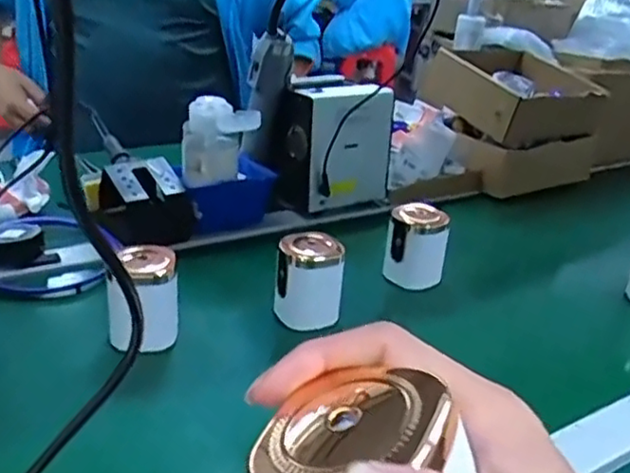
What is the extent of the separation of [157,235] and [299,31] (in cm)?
73.4

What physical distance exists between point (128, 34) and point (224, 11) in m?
0.18

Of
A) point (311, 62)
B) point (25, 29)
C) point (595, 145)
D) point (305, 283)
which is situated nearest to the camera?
point (305, 283)

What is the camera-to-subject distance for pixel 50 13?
1.18 meters

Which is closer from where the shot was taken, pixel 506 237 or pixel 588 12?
pixel 506 237

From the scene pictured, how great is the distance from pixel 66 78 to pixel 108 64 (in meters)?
0.08

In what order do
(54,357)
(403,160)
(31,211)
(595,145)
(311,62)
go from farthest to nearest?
(311,62)
(595,145)
(403,160)
(31,211)
(54,357)

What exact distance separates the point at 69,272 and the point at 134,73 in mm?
665

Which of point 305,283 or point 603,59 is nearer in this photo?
point 305,283

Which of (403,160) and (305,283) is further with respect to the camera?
(403,160)

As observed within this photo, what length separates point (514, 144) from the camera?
973mm

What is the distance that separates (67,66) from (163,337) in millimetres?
840

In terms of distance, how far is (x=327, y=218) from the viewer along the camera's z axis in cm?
82.3

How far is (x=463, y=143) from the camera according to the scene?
36.33 inches

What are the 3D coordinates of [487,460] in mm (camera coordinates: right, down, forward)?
(49, 63, 187)

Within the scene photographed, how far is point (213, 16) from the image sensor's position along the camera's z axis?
1.17 metres

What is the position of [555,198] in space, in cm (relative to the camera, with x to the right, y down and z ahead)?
(37.2, -5.8, 102.4)

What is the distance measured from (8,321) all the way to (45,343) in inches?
1.54

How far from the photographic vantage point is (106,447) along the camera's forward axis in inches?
19.82

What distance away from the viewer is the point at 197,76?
122.6 centimetres

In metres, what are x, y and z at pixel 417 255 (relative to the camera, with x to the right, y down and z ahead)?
(0.104, 0.019, 0.667)

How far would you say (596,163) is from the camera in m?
1.08

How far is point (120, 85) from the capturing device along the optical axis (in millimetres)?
1236
